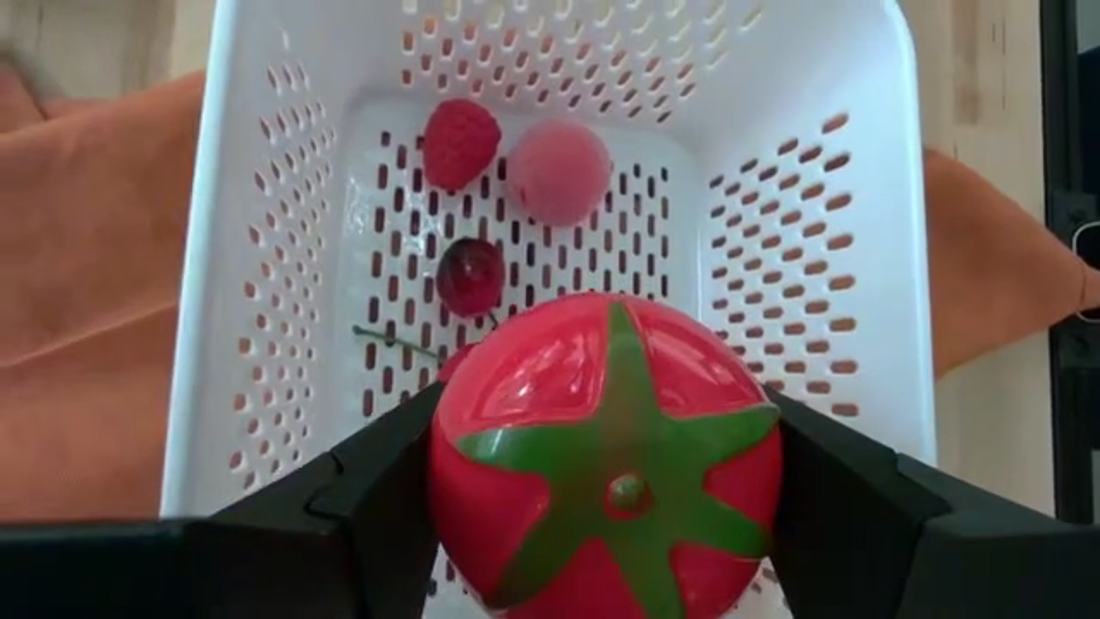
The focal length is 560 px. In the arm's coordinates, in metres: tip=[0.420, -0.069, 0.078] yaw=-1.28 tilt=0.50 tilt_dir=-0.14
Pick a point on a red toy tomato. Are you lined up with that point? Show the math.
Red toy tomato: pixel (605, 456)
Where the gripper would land: (604, 411)
Gap right in the picture ≈ -0.010 m
Gap up in the picture ≈ -0.003 m
Picture right, in the arm's axes = (cos(yaw), sin(yaw)) = (cos(-1.28), sin(-1.28)) = (0.287, -0.958)
Picture up, in the arm's axes = (-sin(yaw), cos(yaw)) = (0.958, 0.287)
Move = gap right × picture right + gap up × picture up = -0.010 × (0.287, -0.958) + (-0.003) × (0.958, 0.287) = (-0.006, 0.009) m
Goal = tip + move = (0.420, -0.069) + (-0.006, 0.009) = (0.414, -0.060) m
Length of the move = √((-0.006)² + 0.009²) = 0.011 m
Lined up (within 0.02 m)? 0.011 < 0.02, so yes
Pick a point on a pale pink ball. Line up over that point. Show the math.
Pale pink ball: pixel (559, 169)
Where the gripper would land: (604, 411)
Gap right in the picture ≈ 0.004 m
Gap up in the picture ≈ 0.070 m
Picture right, in the arm's axes = (cos(yaw), sin(yaw)) = (cos(-1.28), sin(-1.28)) = (0.287, -0.958)
Picture up, in the arm's axes = (-sin(yaw), cos(yaw)) = (0.958, 0.287)
Move = gap right × picture right + gap up × picture up = 0.004 × (0.287, -0.958) + 0.070 × (0.958, 0.287) = (0.068, 0.016) m
Goal = tip + move = (0.420, -0.069) + (0.068, 0.016) = (0.488, -0.053) m
Length of the move = √(0.068² + 0.016²) = 0.070 m
Lined up already (within 0.02 m)? 0.070 ≥ 0.02, so no
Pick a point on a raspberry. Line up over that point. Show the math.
Raspberry: pixel (459, 141)
Where the gripper would land: (604, 411)
Gap right in the picture ≈ -0.026 m
Gap up in the picture ≈ 0.079 m
Picture right, in the arm's axes = (cos(yaw), sin(yaw)) = (cos(-1.28), sin(-1.28)) = (0.287, -0.958)
Picture up, in the arm's axes = (-sin(yaw), cos(yaw)) = (0.958, 0.287)
Move = gap right × picture right + gap up × picture up = -0.026 × (0.287, -0.958) + 0.079 × (0.958, 0.287) = (0.068, 0.048) m
Goal = tip + move = (0.420, -0.069) + (0.068, 0.048) = (0.488, -0.021) m
Length of the move = √(0.068² + 0.048²) = 0.083 m
Lined up already (within 0.02 m)? 0.083 ≥ 0.02, so no
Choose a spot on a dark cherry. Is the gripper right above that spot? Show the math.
Dark cherry: pixel (471, 274)
Where the gripper would land: (604, 411)
Gap right in the picture ≈ -0.022 m
Gap up in the picture ≈ 0.038 m
Picture right, in the arm's axes = (cos(yaw), sin(yaw)) = (cos(-1.28), sin(-1.28)) = (0.287, -0.958)
Picture up, in the arm's axes = (-sin(yaw), cos(yaw)) = (0.958, 0.287)
Move = gap right × picture right + gap up × picture up = -0.022 × (0.287, -0.958) + 0.038 × (0.958, 0.287) = (0.030, 0.032) m
Goal = tip + move = (0.420, -0.069) + (0.030, 0.032) = (0.450, -0.037) m
Length of the move = √(0.030² + 0.032²) = 0.044 m
Lined up (within 0.02 m)? 0.044 ≥ 0.02, so no
